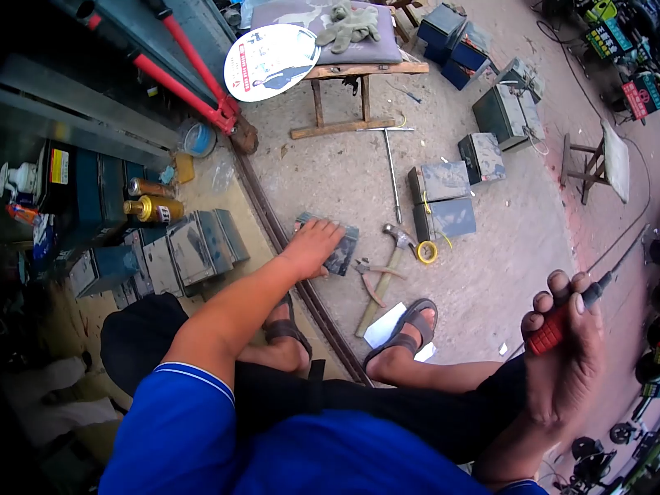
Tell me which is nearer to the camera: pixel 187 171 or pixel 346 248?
pixel 346 248

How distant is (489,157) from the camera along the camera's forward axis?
60.8cm

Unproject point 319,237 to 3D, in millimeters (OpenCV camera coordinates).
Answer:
(-21, -19, 521)

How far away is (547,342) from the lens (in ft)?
0.480

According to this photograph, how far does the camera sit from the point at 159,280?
0.519m

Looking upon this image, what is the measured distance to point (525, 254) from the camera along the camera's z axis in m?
0.707

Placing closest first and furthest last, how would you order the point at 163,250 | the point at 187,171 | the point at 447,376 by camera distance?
the point at 447,376
the point at 163,250
the point at 187,171

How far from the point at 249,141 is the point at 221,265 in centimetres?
33.6

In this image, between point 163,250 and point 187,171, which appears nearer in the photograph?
point 163,250

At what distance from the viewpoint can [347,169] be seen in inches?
27.42

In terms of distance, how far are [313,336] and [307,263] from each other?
0.303m

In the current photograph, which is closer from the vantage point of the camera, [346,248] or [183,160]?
[346,248]

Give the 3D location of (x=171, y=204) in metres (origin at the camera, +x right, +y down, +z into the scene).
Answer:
(-0.486, -0.125, 0.659)

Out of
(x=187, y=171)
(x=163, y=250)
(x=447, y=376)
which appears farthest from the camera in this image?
(x=187, y=171)

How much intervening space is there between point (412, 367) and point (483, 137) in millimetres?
661

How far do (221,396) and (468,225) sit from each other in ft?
2.182

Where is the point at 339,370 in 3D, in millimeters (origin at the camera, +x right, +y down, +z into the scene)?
(21, 366, 693)

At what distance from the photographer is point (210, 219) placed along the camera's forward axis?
1.877 ft

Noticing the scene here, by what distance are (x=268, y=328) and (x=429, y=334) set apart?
446mm

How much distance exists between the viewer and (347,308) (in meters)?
0.702

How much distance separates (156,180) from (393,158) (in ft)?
2.477

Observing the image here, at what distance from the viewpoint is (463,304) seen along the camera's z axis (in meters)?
0.732

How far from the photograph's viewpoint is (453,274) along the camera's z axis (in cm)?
72.3
